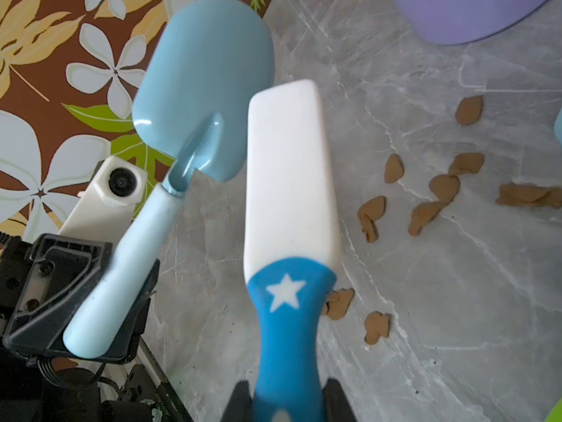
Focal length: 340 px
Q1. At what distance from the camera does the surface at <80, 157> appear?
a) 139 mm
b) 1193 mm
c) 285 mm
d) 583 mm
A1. d

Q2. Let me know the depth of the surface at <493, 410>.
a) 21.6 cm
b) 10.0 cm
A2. a

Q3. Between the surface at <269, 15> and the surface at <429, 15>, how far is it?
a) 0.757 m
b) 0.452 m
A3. b

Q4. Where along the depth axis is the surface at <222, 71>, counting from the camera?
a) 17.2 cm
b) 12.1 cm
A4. a

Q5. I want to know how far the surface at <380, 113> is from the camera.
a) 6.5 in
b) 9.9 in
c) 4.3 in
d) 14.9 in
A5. d

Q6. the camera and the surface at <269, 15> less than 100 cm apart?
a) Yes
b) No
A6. a

